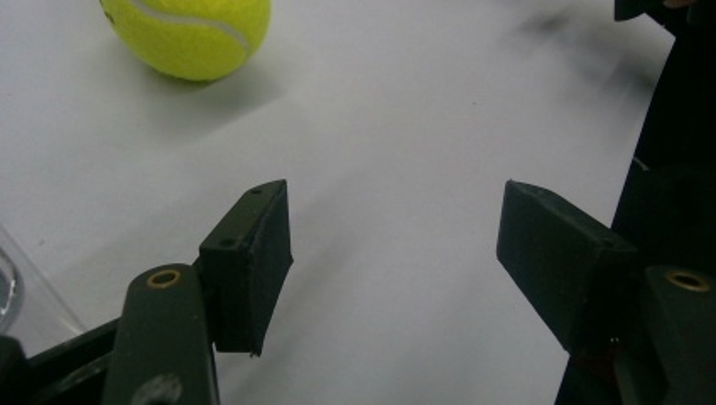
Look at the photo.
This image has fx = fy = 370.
**Camera distance of the ball at pixel 189,32?
1: 13.5 centimeters
2: 1.4 centimeters
3: 3.0 centimeters
4: 6.4 centimeters**
1: 13.5 centimeters

**Camera distance of the spot at pixel 428,21?
1: 27.3 centimeters
2: 15.0 centimeters
3: 8.3 centimeters**
1: 27.3 centimeters

**Camera distance of the spot at pixel 335,183?
1: 17.4 centimeters
2: 113.1 centimeters
3: 60.6 centimeters
4: 32.5 centimeters**
1: 17.4 centimeters

**Camera distance of the spot at pixel 375,161?
1: 35.3 centimeters
2: 18.9 centimeters**
2: 18.9 centimeters

